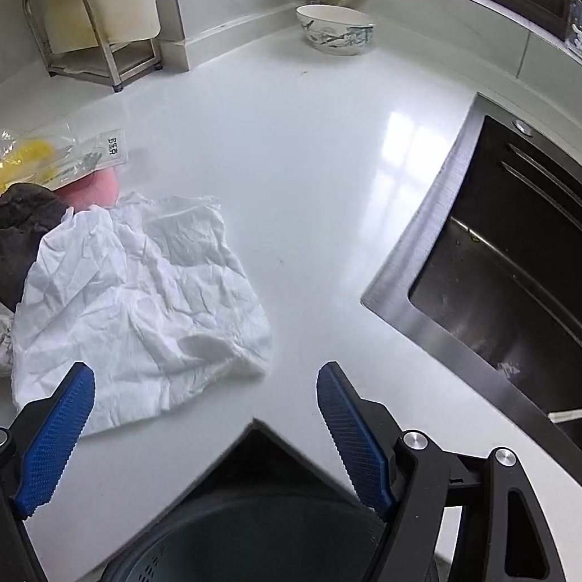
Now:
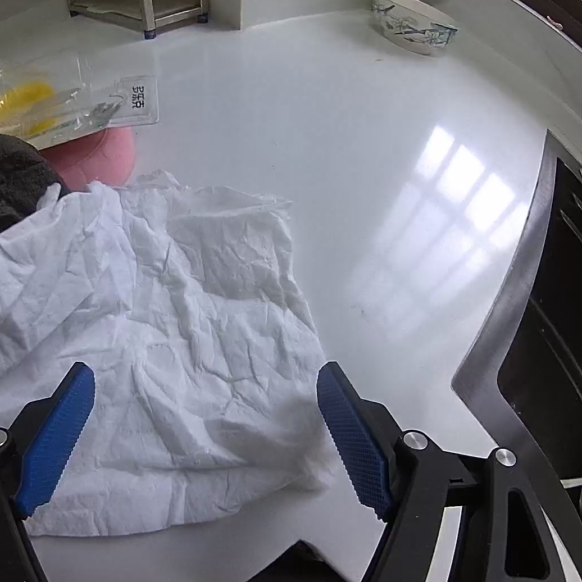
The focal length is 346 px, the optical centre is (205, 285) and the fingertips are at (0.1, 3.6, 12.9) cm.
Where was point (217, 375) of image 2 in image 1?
[182, 312]
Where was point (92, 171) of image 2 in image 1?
[90, 199]
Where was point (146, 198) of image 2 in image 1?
[127, 211]
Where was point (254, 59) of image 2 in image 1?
[203, 93]
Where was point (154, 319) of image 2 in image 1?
[140, 285]
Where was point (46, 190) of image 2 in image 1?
[65, 211]
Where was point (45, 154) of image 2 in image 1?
[57, 193]
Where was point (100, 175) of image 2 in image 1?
[95, 201]
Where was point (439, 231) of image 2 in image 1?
[352, 196]
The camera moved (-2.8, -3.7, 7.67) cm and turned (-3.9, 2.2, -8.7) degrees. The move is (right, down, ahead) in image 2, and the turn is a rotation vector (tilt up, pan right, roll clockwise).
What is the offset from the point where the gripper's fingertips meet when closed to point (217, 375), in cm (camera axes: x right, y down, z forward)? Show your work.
Match in image 1: (182, 312)
Lens distortion: small
Without the rotation = (182, 312) rotated by (3.9, -2.2, 8.7) degrees = (167, 284)
Shift in y = 284 - 375 = -91 px
Pixels from centre = 284 - 285 = -1 px
Depth = (focal length × move down - pixels from centre × move ahead) / shift = (346 × (-3.7) - (-1) × 7.67) / (-91) = (-1280.2 - (-7.67)) / (-91) = -1272.53 / (-91) = 14.0 cm
Right of the camera = (x - centre x) × depth / focal length = (217 - 205) × 14.0 / 346 = 0.5 cm
Down from the camera = (y - centre y) × depth / focal length = (375 - 285) × 14.0 / 346 = 3.6 cm
From the fingertips = (right, down, depth) - fingertips = (0.5, 3.6, 14.0) - (0.1, 3.6, 12.9) = (0.4, 0.0, 1.1) cm
Between the fingers? maybe
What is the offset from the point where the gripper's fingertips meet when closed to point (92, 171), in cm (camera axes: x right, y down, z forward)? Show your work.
Match in image 1: (90, 199)
Lens distortion: significant, but it mostly cancels in the depth
Without the rotation = (90, 199) rotated by (3.9, -2.2, 8.7) degrees = (89, 154)
Shift in y = 154 - 171 = -17 px
Pixels from centre = 154 - 285 = -131 px
Depth = (focal length × move down - pixels from centre × move ahead) / shift = (346 × (-3.7) - (-131) × 7.67) / (-17) = (-1280.2 - (-1004.77)) / (-17) = -275.43 / (-17) = 16.2 cm
Right of the camera ≈ -5.7 cm
Down from the camera ≈ -5.8 cm
From the fingertips = (right, down, depth) - fingertips = (-5.7, -5.8, 16.2) - (0.1, 3.6, 12.9) = (-5.8, -9.4, 3.3) cm
Between the fingers? no
